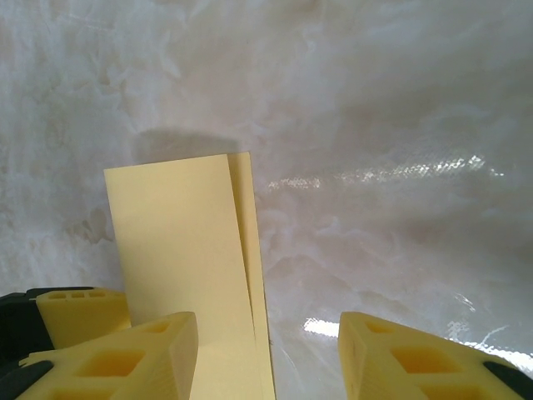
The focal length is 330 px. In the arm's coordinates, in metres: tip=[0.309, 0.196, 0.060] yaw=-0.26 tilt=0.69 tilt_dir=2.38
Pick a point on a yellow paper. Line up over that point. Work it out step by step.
Yellow paper: pixel (152, 195)
Spot straight below the gripper: (342, 274)
Offset right in the picture ≈ -0.096 m
Offset up in the picture ≈ 0.028 m
Picture right, in the arm's axes = (cos(yaw), sin(yaw)) = (cos(-0.26), sin(-0.26)) = (0.966, -0.257)
Picture up, in the arm's axes = (-sin(yaw), cos(yaw)) = (0.257, 0.966)
Move = offset right * picture right + offset up * picture up = -0.096 * (0.966, -0.257) + 0.028 * (0.257, 0.966) = (-0.086, 0.052) m
New position = tip + move = (0.309, 0.196) + (-0.086, 0.052) = (0.223, 0.248) m
Length of the move = sqrt((-0.086)^2 + 0.052^2) = 0.100 m
Lined up before moving (within 0.02 m)? 0.100 >= 0.02, so no
